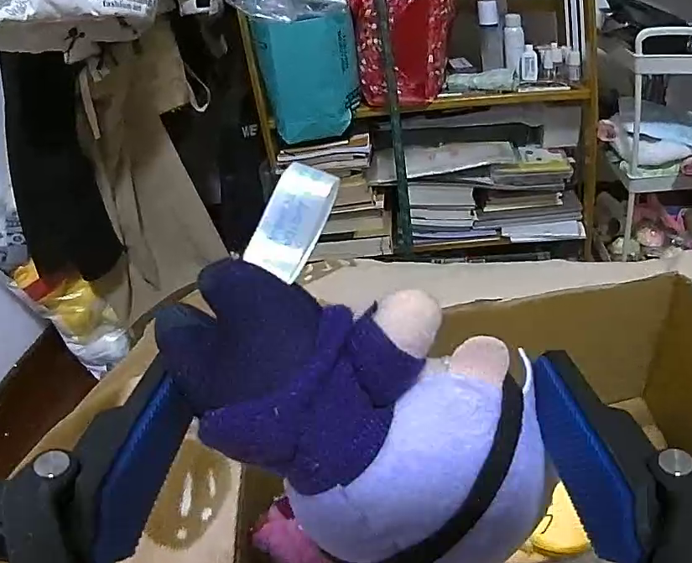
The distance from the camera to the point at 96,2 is 57.7 cm.
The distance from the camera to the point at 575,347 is 28.4 cm.
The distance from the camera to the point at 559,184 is 103.5 cm.
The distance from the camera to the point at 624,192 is 109.9 cm.
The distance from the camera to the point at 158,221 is 103.4 cm.
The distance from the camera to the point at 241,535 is 17.9 cm.
